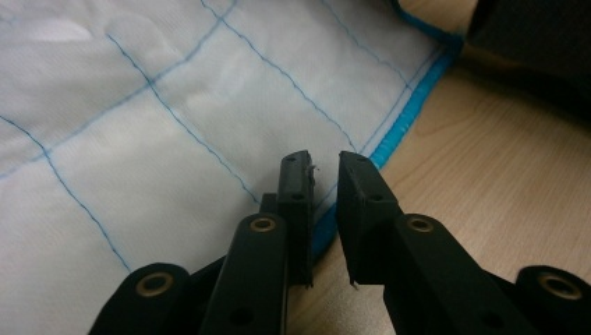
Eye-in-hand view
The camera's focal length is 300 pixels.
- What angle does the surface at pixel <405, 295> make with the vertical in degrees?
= 0
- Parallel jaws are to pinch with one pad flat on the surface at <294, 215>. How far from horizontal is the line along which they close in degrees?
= 50
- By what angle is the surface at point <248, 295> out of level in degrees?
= 40
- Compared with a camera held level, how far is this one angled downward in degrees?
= 63
